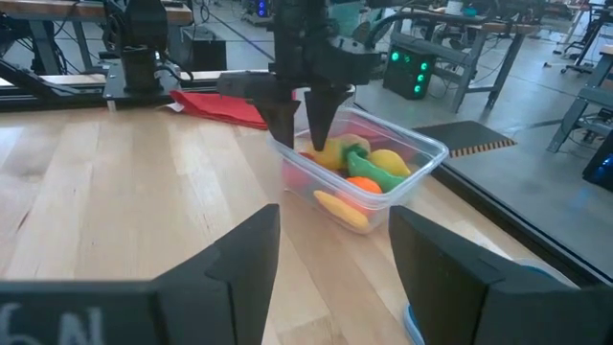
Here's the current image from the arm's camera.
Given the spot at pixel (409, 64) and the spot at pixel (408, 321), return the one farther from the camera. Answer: The spot at pixel (409, 64).
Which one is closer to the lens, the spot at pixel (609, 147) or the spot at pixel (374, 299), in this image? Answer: The spot at pixel (374, 299).
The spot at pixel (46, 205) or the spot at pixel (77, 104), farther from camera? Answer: The spot at pixel (77, 104).
